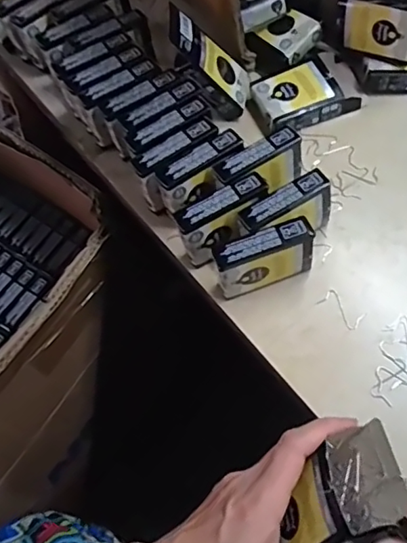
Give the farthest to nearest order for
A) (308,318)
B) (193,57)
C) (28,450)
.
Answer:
(28,450), (193,57), (308,318)

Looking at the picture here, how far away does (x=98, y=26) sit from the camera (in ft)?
1.621

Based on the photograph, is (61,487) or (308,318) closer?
(308,318)

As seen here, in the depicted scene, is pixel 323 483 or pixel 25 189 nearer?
pixel 323 483

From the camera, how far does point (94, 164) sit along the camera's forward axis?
49.7cm

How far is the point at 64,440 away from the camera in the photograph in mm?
664

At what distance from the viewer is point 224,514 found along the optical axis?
0.994 feet

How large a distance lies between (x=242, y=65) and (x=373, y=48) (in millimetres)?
125

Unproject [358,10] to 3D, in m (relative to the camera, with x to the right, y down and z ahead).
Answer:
(0.137, -0.229, 0.449)

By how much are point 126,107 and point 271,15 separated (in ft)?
0.559

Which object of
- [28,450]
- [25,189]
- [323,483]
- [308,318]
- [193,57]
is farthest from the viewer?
[25,189]

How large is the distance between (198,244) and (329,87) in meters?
0.201

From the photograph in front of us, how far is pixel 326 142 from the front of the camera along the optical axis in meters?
0.470

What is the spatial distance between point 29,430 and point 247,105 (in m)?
0.390

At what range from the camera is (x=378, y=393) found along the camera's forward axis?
36.9cm

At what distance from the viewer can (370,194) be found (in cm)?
43.9

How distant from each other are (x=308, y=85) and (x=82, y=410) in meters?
0.447

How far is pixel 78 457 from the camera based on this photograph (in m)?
0.730

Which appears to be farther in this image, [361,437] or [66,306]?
[66,306]

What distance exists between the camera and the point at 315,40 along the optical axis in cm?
49.3

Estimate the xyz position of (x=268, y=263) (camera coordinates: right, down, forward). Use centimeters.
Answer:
(4.9, -0.7, 38.3)

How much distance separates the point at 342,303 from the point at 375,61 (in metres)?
0.236

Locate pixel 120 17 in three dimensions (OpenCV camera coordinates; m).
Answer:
(-0.072, -0.231, 0.492)
